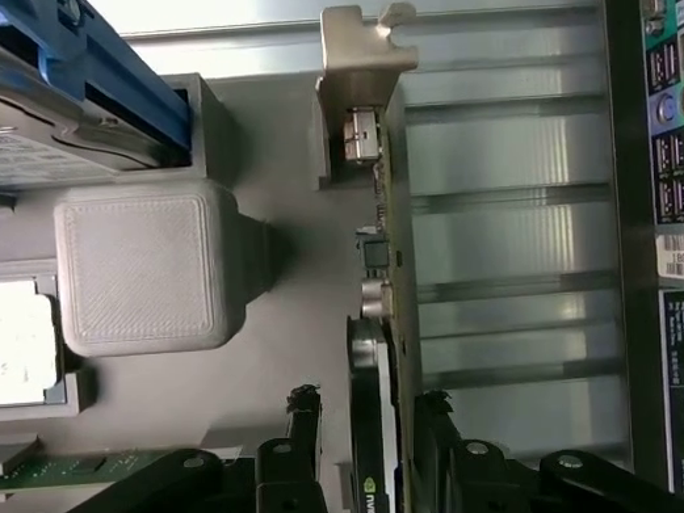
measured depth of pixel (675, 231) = 8.0 inches
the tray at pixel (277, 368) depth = 8.8 inches
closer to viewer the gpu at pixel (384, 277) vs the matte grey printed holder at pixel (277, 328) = the gpu
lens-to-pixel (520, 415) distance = 9.1 inches
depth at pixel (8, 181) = 7.4 inches
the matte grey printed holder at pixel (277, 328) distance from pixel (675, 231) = 6.5 inches
